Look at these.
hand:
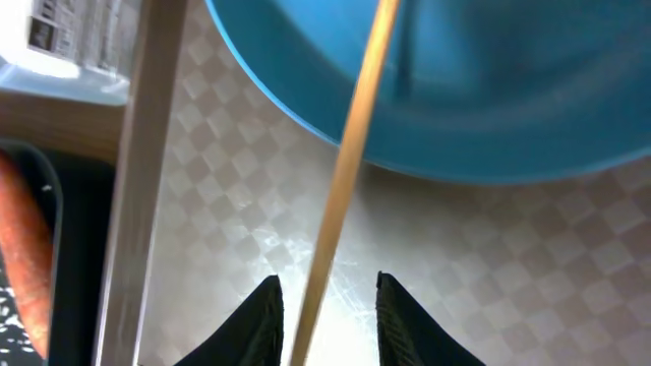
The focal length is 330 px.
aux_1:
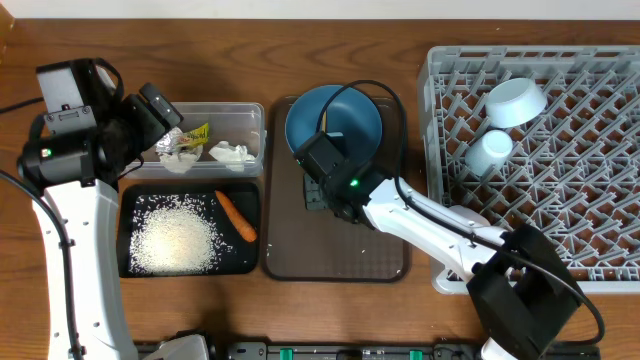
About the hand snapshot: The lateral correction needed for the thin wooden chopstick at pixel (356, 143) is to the right.
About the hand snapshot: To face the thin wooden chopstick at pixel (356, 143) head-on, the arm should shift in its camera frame up.
